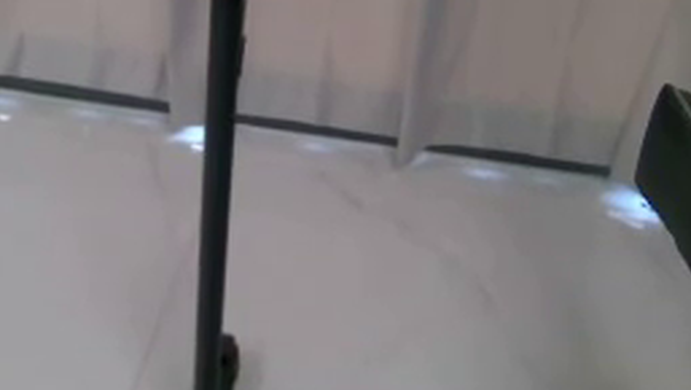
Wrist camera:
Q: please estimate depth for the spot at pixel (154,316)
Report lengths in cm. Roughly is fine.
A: Approximately 116 centimeters
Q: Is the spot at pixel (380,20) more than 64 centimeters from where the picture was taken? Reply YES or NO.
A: YES
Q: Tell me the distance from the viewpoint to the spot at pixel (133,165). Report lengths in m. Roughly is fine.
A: Approximately 1.43 meters
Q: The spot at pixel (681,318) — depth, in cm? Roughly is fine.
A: Approximately 133 centimeters
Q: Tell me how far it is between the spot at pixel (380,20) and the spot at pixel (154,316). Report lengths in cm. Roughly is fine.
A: Approximately 65 centimeters
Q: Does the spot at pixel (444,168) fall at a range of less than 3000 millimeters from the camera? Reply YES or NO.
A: YES
